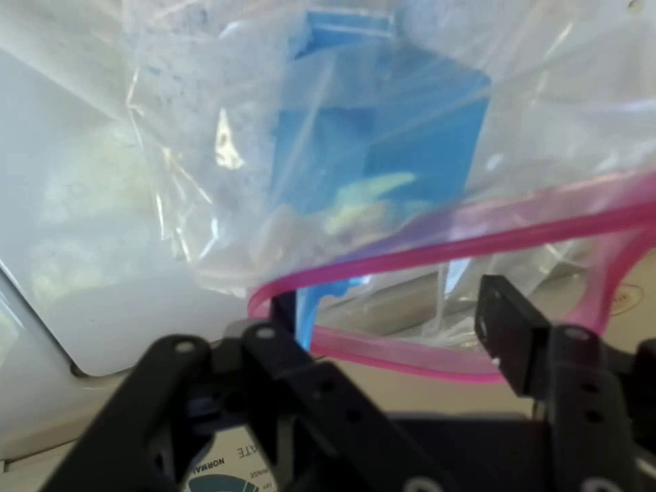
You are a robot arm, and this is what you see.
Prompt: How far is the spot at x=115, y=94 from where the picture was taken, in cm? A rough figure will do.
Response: 18

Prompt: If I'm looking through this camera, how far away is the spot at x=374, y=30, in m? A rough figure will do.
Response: 0.19

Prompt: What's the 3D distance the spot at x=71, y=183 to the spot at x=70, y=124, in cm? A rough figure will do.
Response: 3

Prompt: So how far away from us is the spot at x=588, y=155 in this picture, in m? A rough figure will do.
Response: 0.29

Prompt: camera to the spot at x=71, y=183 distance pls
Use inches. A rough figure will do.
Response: 8

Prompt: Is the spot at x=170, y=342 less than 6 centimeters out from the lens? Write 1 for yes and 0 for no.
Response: 0

